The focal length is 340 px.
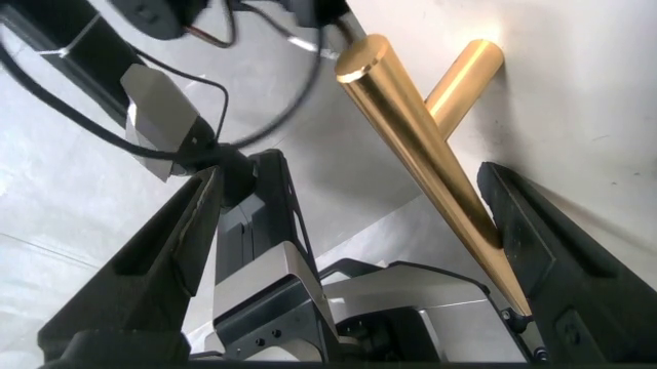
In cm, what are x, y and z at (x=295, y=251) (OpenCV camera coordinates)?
(-4.2, 8.8, 42.7)

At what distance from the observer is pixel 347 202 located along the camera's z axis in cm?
91.4

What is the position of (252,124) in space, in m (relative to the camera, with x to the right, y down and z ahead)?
(-0.159, -0.122, 0.702)

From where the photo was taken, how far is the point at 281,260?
1.367 feet

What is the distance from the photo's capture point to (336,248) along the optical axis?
3.492ft

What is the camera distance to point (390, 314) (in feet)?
1.909

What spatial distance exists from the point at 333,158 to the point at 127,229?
1.638 feet

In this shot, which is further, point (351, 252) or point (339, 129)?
point (351, 252)

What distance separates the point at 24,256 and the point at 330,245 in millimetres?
758

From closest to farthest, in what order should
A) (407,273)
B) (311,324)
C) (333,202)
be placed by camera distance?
(311,324) < (407,273) < (333,202)

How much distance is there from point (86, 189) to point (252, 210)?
412 millimetres

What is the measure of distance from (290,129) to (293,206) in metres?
0.277

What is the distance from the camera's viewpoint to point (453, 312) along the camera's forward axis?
522 millimetres

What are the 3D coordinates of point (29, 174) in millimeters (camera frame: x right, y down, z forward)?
(-569, -15, 634)

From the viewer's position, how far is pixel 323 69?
633 mm

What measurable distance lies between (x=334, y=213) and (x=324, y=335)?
22.24 inches

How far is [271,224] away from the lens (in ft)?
1.541

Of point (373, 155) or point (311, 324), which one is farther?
point (373, 155)

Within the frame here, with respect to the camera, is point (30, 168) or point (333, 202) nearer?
point (30, 168)

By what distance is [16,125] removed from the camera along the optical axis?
0.575m

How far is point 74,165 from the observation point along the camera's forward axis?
638mm

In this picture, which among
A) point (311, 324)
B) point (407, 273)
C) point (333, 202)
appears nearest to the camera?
point (311, 324)

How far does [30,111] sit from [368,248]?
805 millimetres
